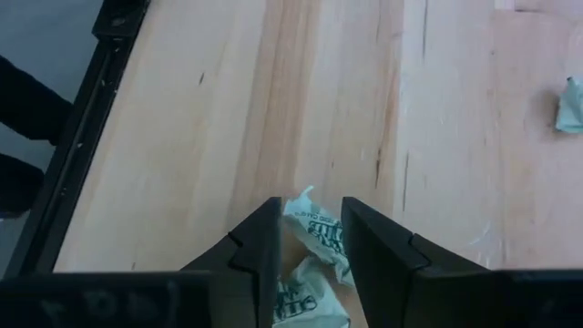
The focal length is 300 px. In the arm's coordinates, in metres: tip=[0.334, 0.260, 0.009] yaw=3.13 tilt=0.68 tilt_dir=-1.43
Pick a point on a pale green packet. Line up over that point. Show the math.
Pale green packet: at (316, 228)
Where the gripper would land: (318, 215)
Gap right in the image ≈ -0.001 m
Gap up in the image ≈ -0.005 m
Image right, in the arm's axes = (cos(yaw), sin(yaw)) = (cos(3.13), sin(3.13)) = (-1.000, 0.012)
Image up, in the arm's axes = (-sin(yaw), cos(yaw)) = (-0.012, -1.000)
Move = gap right × image right + gap up × image up = -0.001 × (-1.000, 0.012) + (-0.005) × (-0.012, -1.000) = (0.001, 0.005) m
Goal = tip + move = (0.334, 0.260) + (0.001, 0.005) = (0.335, 0.265) m
Length of the move = √(0.001² + 0.005²) = 0.005 m
Lined up before moving (within 0.02 m)? 0.005 < 0.02, so yes
